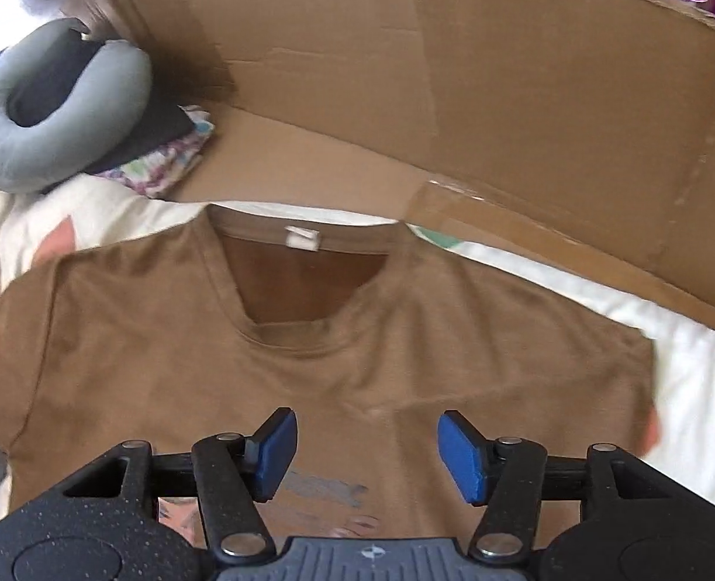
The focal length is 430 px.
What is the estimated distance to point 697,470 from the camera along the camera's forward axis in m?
0.226

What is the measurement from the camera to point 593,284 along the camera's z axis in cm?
32.0

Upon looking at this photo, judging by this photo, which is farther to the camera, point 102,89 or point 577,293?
point 102,89

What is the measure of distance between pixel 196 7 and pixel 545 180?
1.460 ft

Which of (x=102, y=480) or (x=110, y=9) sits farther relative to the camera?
(x=110, y=9)

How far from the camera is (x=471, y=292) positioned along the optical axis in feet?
1.083

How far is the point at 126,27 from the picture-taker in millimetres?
490

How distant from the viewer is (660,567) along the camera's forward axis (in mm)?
47

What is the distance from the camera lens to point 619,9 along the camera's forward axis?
0.180 m

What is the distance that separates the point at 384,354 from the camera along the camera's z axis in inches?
12.95

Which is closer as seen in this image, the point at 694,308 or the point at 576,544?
the point at 576,544

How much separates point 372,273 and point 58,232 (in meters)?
0.392

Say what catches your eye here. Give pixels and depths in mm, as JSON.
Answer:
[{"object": "flattened cardboard sheet", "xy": [497, 94], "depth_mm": 304}, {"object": "brown T-shirt", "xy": [321, 352], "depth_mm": 343}]

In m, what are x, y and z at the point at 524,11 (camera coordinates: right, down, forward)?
(0.104, -0.183, 0.229)

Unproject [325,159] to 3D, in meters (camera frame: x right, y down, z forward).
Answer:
(-0.037, -0.151, 0.495)

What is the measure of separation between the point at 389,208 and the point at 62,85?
0.493 meters

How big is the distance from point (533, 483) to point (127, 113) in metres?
0.582

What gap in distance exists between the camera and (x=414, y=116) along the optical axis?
0.395 m
